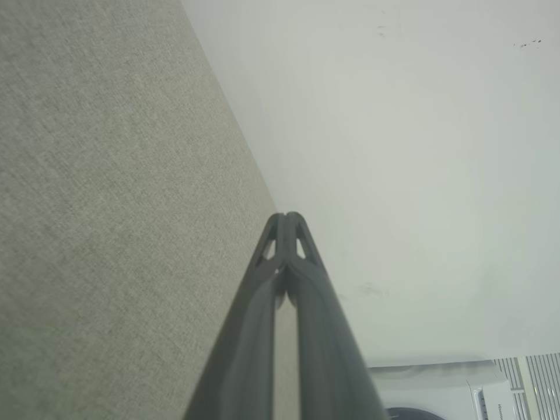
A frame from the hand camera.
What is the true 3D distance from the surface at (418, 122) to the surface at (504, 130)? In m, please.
Roughly 0.184 metres in a straight line.
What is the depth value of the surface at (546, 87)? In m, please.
Somewhere near 0.497 metres.
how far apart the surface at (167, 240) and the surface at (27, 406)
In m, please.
About 0.115 metres apart.
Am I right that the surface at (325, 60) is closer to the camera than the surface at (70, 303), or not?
no
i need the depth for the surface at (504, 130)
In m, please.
0.559 metres.
